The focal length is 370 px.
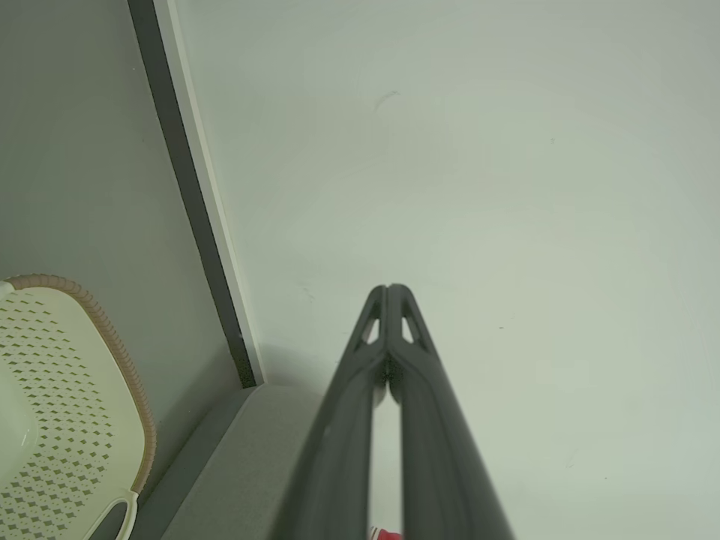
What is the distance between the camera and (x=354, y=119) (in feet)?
1.708

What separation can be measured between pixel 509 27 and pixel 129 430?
64.7 centimetres

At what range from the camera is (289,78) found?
1.649 feet

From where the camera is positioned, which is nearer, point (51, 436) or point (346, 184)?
point (51, 436)

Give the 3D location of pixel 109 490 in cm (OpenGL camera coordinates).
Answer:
(-26.9, -23.8, -40.8)

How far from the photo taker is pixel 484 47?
43.1cm

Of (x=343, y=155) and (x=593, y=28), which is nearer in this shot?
(x=593, y=28)

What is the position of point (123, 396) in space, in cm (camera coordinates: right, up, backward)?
(-27.0, -14.5, -43.6)

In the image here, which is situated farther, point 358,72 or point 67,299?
point 358,72

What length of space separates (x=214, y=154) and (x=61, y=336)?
33.3cm

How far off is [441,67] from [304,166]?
0.244 metres

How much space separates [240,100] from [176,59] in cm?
9.8

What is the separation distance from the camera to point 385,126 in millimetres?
518

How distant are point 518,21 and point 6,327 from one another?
65.2cm

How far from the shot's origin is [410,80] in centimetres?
47.3

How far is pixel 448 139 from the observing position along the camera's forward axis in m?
0.506

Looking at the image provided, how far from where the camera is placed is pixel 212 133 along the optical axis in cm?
57.9

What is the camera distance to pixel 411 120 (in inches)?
19.89

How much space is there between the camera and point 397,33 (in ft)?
1.445

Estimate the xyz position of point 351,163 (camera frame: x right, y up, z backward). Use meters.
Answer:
(-0.012, 0.163, -0.562)

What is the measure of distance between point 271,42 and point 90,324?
1.299 ft
